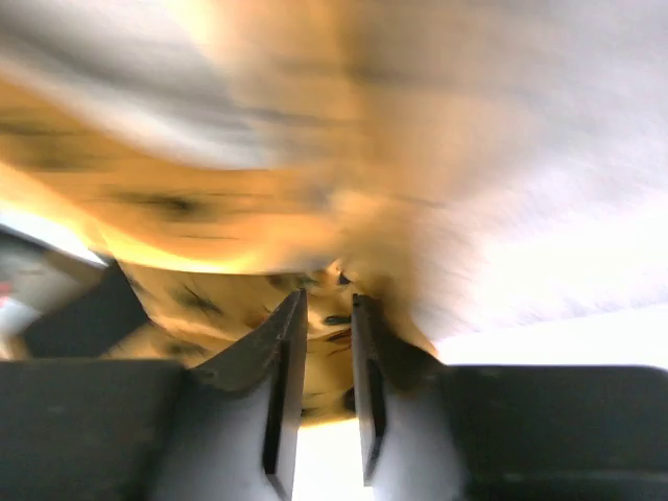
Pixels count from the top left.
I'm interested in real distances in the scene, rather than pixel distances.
The spot at [557, 212] and the spot at [505, 24] sit about 7.7 cm from each other.
Out of the spot at [611, 221] and the spot at [505, 24], closest to the camera is the spot at [505, 24].
The image puts the spot at [557, 212] at a depth of 14.1 cm.
The estimated distance from the spot at [225, 52] to the spot at [287, 60] is 1.5 cm.
The distance between the lens and the spot at [463, 224] is 15.3 cm.
